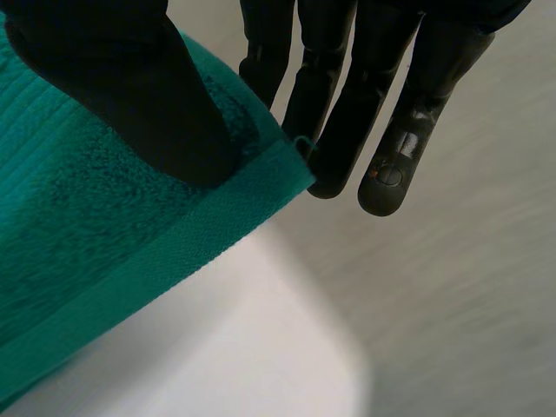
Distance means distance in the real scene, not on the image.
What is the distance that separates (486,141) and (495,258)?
0.180m

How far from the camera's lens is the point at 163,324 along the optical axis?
338 millimetres

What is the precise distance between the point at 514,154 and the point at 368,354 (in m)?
0.415

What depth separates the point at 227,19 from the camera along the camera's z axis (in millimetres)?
596

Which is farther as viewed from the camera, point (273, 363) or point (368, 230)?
point (368, 230)

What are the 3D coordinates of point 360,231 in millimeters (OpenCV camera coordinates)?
(147, 45, 592)

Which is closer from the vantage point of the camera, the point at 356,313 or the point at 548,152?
the point at 548,152

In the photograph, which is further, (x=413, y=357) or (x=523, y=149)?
(x=413, y=357)

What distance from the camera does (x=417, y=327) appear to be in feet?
1.944

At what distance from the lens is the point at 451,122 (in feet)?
1.649

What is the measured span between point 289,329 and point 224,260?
5.53 inches

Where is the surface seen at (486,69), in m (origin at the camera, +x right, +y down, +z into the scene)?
(0.295, -0.189, 0.472)

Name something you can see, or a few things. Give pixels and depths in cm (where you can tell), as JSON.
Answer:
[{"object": "table", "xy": [227, 356], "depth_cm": 37.7}, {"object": "towel", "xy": [96, 244]}]

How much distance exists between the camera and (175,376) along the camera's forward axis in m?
0.317

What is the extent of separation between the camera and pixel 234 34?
23.52 inches

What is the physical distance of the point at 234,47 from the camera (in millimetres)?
602

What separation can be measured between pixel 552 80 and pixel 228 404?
56.2cm

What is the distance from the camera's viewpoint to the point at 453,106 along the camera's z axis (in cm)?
49.7
